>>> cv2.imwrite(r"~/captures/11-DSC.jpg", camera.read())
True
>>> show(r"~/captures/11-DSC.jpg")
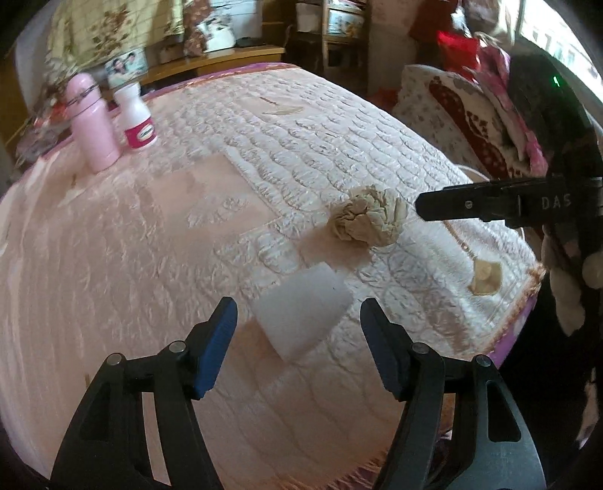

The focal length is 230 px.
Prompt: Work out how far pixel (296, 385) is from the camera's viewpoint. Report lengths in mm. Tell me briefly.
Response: 134 millimeters or so.

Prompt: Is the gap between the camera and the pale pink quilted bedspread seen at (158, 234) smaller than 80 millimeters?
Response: no

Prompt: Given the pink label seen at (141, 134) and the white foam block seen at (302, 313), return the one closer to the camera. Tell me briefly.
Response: the white foam block

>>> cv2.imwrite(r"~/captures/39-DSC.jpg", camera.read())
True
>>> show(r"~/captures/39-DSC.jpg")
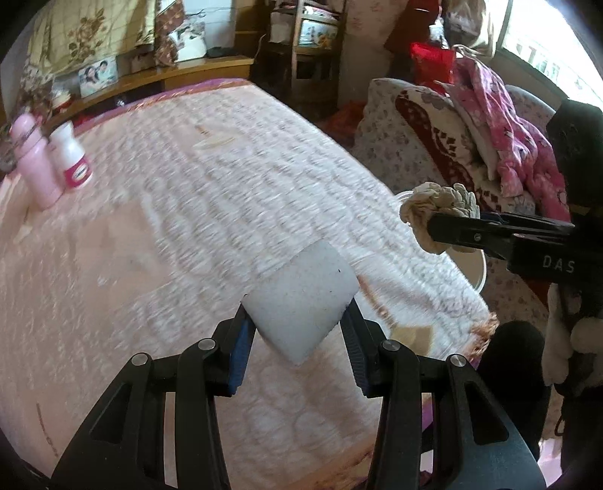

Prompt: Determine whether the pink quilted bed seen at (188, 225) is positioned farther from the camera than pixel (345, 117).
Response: no

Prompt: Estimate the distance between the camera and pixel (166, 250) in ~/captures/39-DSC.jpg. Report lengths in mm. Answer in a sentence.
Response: I'd say 206 millimeters.

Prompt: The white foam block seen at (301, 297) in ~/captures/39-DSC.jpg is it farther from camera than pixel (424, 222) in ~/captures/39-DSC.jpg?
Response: no

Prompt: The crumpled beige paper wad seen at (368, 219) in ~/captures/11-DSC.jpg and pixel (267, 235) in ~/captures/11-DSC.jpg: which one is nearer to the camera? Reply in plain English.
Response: The crumpled beige paper wad seen at (368, 219) in ~/captures/11-DSC.jpg, it seems.

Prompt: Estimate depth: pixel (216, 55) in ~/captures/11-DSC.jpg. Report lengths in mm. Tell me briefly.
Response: 947 millimeters, roughly.

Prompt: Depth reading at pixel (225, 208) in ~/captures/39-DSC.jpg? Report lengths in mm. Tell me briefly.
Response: Roughly 248 millimeters.

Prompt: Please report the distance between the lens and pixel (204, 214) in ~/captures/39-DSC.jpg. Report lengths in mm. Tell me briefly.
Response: 239 millimeters, roughly.

